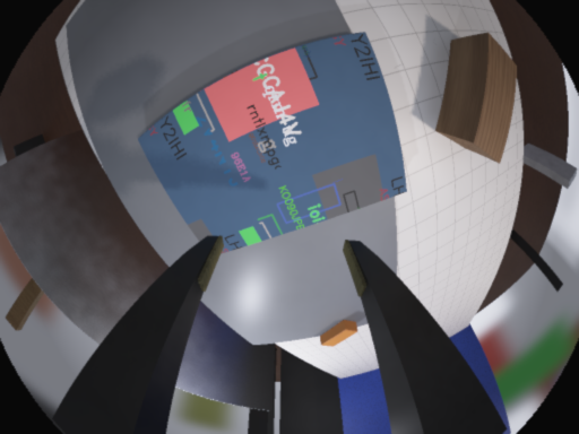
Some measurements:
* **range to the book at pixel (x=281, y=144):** 13.8 centimetres
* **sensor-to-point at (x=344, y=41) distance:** 9.5 centimetres
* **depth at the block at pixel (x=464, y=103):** 9.7 centimetres
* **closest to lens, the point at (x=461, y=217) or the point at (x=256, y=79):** The point at (x=256, y=79)
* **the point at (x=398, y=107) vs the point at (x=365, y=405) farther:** The point at (x=365, y=405)
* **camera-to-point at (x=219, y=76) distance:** 12.1 centimetres
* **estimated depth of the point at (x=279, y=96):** 11.9 centimetres
